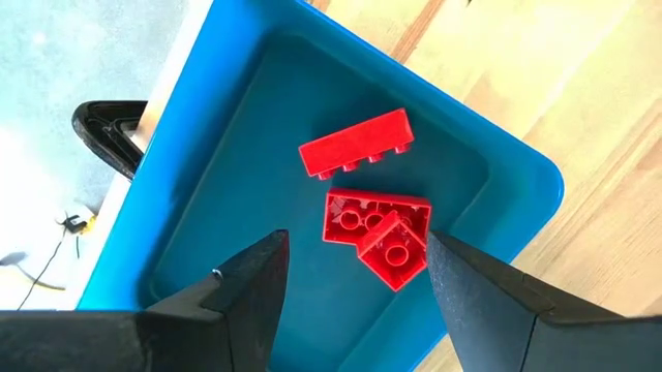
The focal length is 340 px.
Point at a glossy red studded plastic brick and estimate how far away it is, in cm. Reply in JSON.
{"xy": [391, 246], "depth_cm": 19.1}
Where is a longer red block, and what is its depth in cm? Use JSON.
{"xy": [362, 143], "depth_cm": 19.2}
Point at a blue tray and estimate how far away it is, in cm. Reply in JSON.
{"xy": [283, 79], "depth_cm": 22.3}
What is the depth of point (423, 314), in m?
0.216
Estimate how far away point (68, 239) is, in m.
1.330
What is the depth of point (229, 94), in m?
0.217
